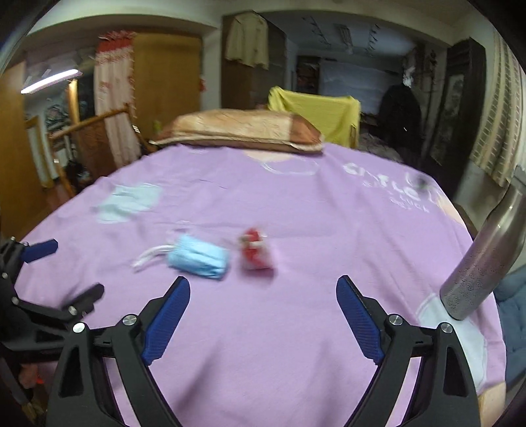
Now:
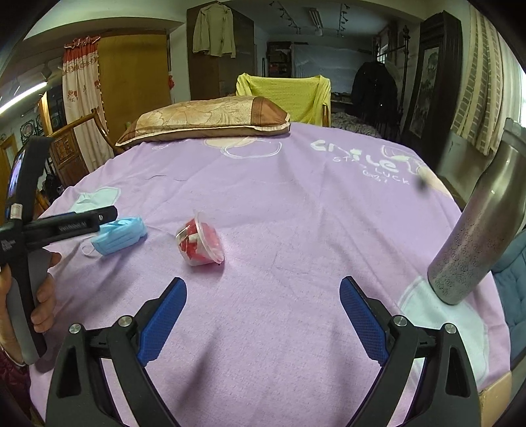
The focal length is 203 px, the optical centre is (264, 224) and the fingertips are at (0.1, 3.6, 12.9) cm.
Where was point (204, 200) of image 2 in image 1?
[252, 210]
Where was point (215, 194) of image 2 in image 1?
[262, 206]
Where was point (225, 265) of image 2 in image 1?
[277, 271]
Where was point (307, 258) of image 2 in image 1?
[345, 270]
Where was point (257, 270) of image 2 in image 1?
[305, 278]
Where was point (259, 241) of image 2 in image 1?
[306, 253]
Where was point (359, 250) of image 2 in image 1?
[387, 267]
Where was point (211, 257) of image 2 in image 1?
[269, 262]
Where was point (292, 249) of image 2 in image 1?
[333, 262]
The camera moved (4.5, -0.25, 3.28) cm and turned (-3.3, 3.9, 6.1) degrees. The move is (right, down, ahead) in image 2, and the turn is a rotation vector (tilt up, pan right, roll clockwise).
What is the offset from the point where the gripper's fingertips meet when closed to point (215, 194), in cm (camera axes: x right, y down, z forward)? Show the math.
Same point in image 1: (262, 206)
Lens distortion: small
Corrected for the turn = (262, 206) rotated by (3.3, -3.9, -6.1) degrees = (246, 195)
Shift in x = 246 - 215 = 31 px
Pixels from centre = 246 - 264 = -18 px
Depth = (focal length * move right - pixels from centre * move ahead) / shift = (203 * 4.5 - (-18) * 3.28) / 31 = (913.5 - (-59.04)) / 31 = 972.54 / 31 = 31.4 cm
Right of the camera ~ -7.8 cm
Down from the camera ~ -4.7 cm
Offset = (right, down, depth) - fingertips = (-7.8, -4.7, 31.4) - (0.1, 3.6, 12.9) = (-7.9, -8.3, 18.5) cm
Between the fingers? no
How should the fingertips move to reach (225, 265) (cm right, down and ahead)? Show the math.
Same point in image 1: (277, 271)
Lens distortion: small
Corrected for the turn = (277, 271) rotated by (3.3, -3.9, -6.1) degrees = (267, 258)
Shift in x = 267 - 225 = 42 px
Pixels from centre = 267 - 264 = 3 px
Depth = (focal length * move right - pixels from centre * move ahead) / shift = (203 * 4.5 - 3 * 3.28) / 42 = (913.5 - 9.84) / 42 = 903.66 / 42 = 21.5 cm
Right of the camera ~ -4.3 cm
Down from the camera ~ 4.5 cm
Offset = (right, down, depth) - fingertips = (-4.3, 4.5, 21.5) - (0.1, 3.6, 12.9) = (-4.4, 0.9, 8.6) cm
Between the fingers? no
